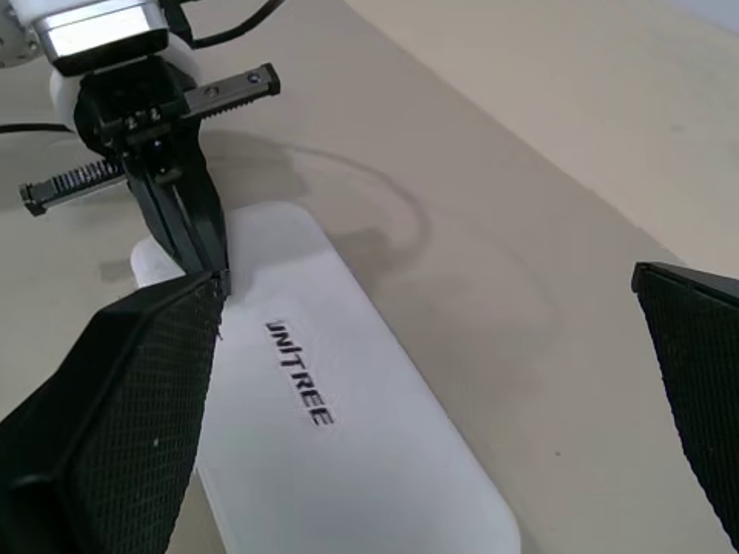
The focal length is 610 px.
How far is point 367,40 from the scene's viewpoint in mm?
518

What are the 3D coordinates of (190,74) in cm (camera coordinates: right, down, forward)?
(-8.1, -9.2, 27.0)

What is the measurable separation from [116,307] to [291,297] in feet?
0.618

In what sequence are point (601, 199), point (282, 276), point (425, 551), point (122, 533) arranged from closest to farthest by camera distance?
point (122, 533) < point (425, 551) < point (282, 276) < point (601, 199)

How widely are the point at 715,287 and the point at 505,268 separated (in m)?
0.241

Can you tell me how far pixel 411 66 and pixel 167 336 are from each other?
45.5cm

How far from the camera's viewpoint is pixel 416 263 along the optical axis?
31.5 cm

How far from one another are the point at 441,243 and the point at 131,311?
0.264 metres

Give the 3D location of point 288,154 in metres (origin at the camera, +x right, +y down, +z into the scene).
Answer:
(-0.050, -0.077, 0.376)

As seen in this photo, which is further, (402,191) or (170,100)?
(402,191)

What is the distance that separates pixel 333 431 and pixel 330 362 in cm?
3.0

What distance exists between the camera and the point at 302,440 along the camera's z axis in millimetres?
222

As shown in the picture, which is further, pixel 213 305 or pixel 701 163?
pixel 701 163

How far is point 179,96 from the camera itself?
0.820ft

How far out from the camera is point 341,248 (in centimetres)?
31.9

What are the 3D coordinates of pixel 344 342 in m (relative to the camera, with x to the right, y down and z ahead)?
(-0.010, 0.027, 0.253)

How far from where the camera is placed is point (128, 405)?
6.8 cm

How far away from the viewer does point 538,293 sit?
1.008 ft

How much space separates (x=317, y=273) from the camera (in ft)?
0.916

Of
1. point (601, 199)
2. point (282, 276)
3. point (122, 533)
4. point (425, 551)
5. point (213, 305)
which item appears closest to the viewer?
point (122, 533)

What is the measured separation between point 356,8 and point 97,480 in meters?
0.577

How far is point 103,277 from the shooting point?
0.294 metres

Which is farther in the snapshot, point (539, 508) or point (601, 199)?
point (601, 199)
